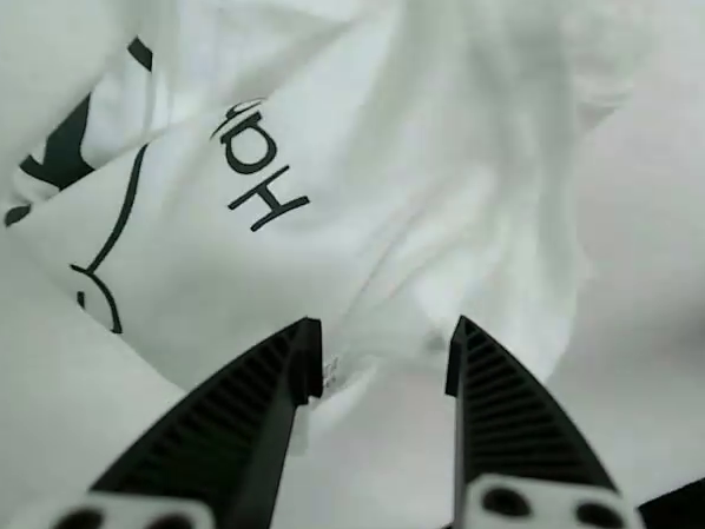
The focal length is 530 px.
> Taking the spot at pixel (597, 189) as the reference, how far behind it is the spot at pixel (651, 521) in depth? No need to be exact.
8 cm
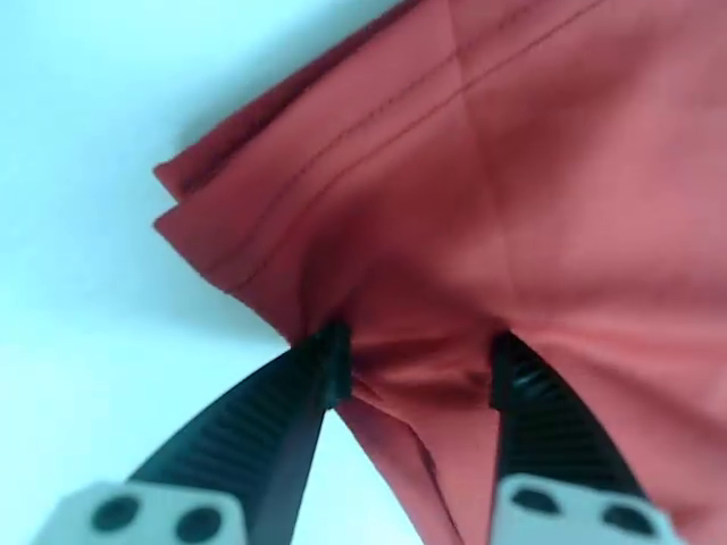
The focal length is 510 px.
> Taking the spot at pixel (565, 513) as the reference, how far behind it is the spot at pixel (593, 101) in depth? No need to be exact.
4 cm
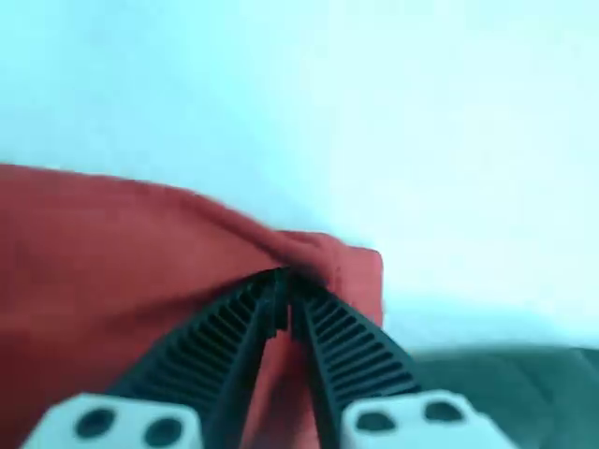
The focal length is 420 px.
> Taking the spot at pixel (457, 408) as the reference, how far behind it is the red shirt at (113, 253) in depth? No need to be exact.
4 cm
